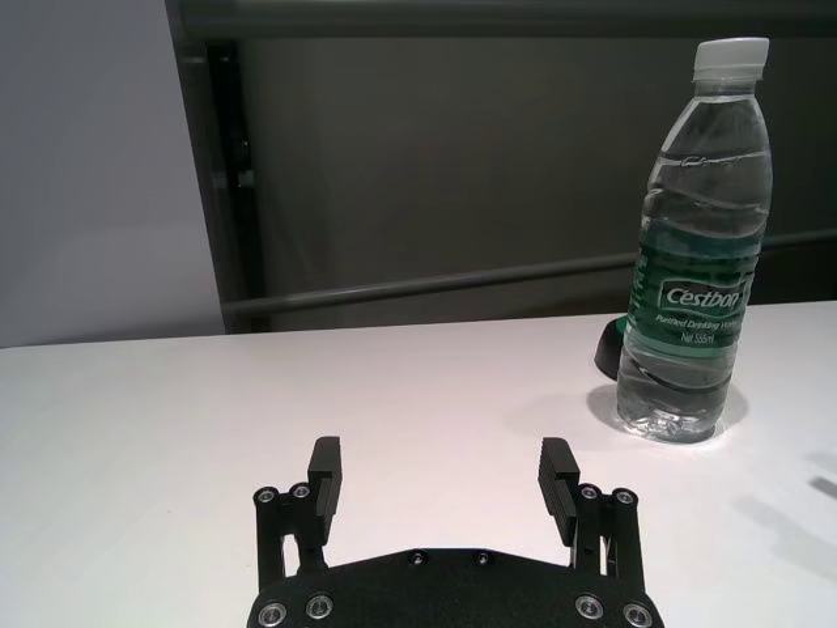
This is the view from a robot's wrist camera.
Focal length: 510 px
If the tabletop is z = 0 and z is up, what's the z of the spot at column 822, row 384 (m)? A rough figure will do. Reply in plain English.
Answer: Its height is 0.00 m.
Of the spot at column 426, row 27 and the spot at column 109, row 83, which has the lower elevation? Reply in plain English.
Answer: The spot at column 109, row 83 is lower.
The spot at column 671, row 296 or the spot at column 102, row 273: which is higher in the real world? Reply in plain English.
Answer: It's the spot at column 671, row 296.
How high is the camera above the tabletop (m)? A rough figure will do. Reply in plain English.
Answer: It's 0.20 m up.
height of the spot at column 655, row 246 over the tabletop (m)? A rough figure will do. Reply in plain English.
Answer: Its height is 0.12 m.
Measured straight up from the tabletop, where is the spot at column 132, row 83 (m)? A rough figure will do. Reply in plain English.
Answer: Its height is 0.22 m.
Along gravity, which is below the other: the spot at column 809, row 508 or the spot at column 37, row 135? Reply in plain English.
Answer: The spot at column 809, row 508 is lower.
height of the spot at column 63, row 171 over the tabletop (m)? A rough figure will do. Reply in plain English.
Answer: It's 0.16 m up.
